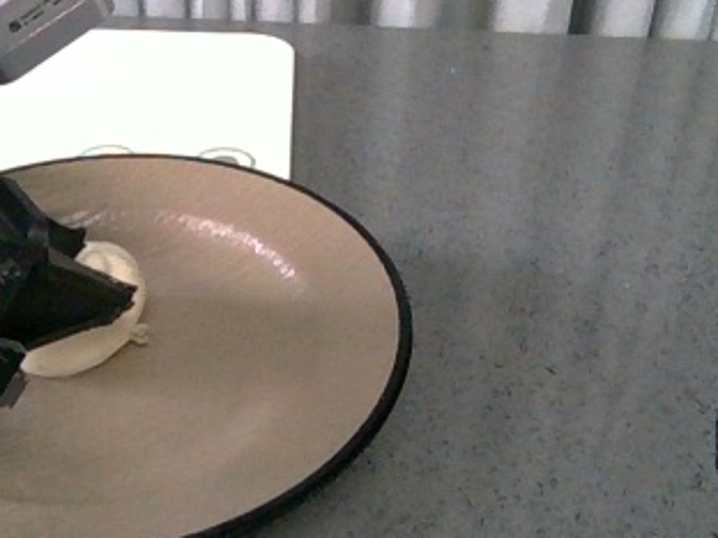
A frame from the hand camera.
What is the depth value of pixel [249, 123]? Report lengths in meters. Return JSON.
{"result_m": 0.555}
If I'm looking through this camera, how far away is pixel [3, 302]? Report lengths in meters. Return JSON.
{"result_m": 0.254}
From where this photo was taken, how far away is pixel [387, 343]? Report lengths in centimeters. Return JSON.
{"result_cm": 31.8}
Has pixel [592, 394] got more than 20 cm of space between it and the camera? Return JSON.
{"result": true}
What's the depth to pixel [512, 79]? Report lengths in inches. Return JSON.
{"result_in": 25.1}
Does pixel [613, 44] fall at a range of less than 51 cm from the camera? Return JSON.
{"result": false}
